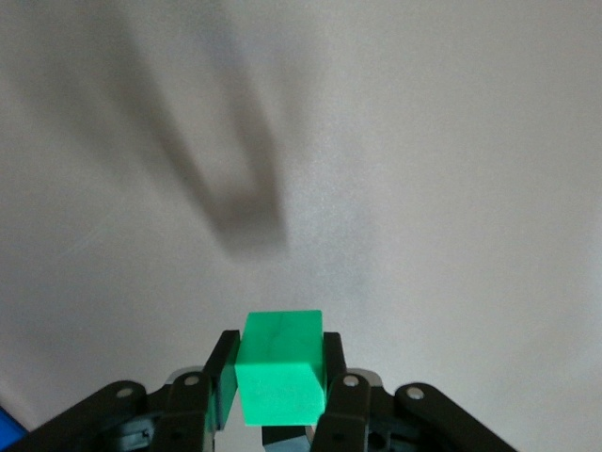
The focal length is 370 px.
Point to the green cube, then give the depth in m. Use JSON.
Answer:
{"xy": [279, 368], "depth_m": 0.130}

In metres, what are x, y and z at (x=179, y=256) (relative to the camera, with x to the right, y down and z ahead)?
(-0.076, 0.016, 0.223)

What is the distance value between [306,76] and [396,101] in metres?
0.05

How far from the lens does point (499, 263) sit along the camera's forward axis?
0.826 ft

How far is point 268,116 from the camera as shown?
0.598ft

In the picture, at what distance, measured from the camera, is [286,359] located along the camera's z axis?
132mm

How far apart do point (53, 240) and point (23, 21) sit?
0.11 metres

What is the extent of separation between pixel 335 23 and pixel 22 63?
0.14 m

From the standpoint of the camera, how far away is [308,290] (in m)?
0.25

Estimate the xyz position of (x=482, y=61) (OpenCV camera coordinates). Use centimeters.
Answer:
(8.8, -8.3, 17.9)

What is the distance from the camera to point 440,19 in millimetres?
166

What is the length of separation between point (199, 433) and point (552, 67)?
22.4 cm

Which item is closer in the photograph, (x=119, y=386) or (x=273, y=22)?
(x=119, y=386)

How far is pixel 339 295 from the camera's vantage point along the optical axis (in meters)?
0.25

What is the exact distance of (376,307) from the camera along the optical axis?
26.2 centimetres

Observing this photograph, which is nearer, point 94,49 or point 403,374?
point 94,49

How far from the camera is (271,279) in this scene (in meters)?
0.24

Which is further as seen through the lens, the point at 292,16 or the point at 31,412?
the point at 31,412
